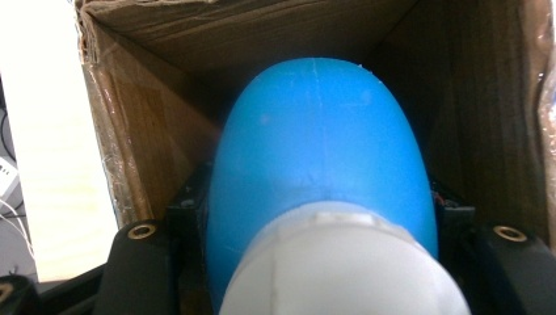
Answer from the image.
the spot at pixel 359,143 camera distance	2.9in
3D distance between the spot at pixel 400,168 and the spot at pixel 492,120	1.1in
farther object (the spot at pixel 161,117 | the spot at pixel 516,151)	the spot at pixel 161,117
the spot at pixel 359,143 to the spot at pixel 413,84 straight line	1.5in
the spot at pixel 492,120 z-depth	2.9in
range to the spot at pixel 413,84	3.7in
the spot at pixel 542,84 depth estimate	2.4in
